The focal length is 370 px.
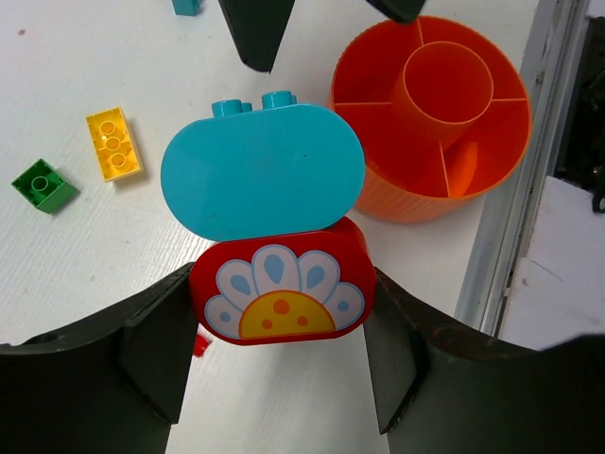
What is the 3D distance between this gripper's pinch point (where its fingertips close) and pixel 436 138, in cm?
16.5

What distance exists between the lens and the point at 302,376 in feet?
1.01

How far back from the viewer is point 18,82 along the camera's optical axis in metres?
0.35

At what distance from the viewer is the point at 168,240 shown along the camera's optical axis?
32.4cm

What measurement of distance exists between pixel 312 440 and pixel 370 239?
175 millimetres

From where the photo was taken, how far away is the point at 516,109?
0.28 metres

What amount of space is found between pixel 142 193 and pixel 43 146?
0.10m

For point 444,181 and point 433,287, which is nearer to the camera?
point 444,181

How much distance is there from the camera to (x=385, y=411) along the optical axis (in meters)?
0.11

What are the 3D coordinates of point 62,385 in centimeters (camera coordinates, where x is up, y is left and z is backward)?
(-2.5, 3.8, -6.0)

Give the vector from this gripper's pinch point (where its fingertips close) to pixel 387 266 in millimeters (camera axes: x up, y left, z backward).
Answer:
(-15, -88, -185)

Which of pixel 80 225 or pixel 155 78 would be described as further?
pixel 155 78

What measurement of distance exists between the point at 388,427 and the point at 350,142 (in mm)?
82

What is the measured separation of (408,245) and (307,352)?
0.433 ft

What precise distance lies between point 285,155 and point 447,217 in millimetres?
280

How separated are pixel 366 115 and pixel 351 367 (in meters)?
0.20

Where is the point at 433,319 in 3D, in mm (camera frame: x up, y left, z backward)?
(-21, -33, -90)

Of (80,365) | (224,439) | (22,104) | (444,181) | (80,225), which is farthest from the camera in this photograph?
(22,104)

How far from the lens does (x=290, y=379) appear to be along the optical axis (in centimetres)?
30.7

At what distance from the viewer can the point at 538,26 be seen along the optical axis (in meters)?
0.41

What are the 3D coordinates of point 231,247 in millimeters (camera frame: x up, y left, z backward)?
(-5, 21, -120)

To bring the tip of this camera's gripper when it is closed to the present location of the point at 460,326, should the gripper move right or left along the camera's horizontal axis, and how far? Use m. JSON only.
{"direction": "right", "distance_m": 0.044}

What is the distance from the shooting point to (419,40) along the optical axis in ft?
0.93

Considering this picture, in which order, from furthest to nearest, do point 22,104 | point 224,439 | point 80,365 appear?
point 22,104 → point 224,439 → point 80,365

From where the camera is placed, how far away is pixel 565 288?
337 millimetres

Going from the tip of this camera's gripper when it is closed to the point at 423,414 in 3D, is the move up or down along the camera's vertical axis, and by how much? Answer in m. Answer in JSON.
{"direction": "down", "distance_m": 0.021}

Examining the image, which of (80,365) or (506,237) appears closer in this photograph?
(80,365)
